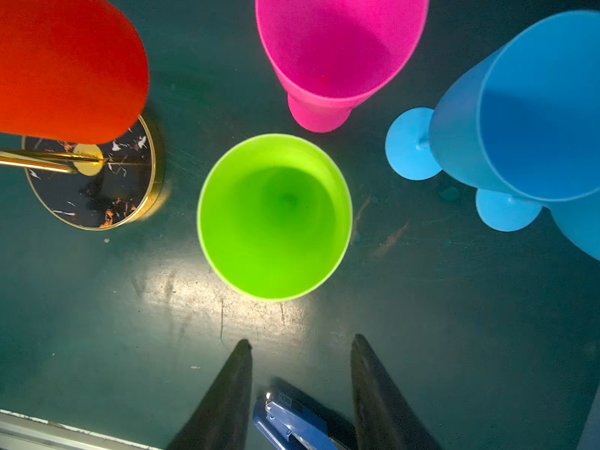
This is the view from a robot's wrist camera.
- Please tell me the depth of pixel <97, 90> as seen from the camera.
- The range from the camera to pixel <97, 90> is 12cm.
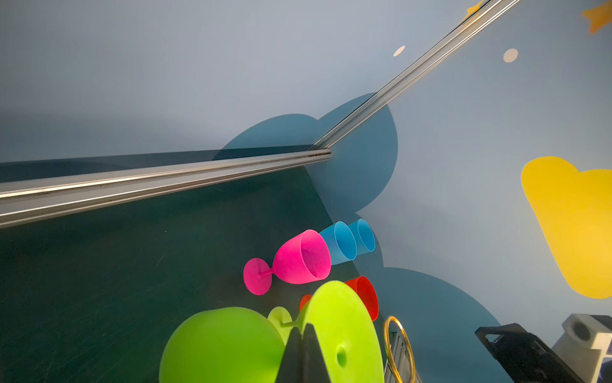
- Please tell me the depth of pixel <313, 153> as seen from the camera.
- The range from the camera to pixel <313, 153> is 69cm.
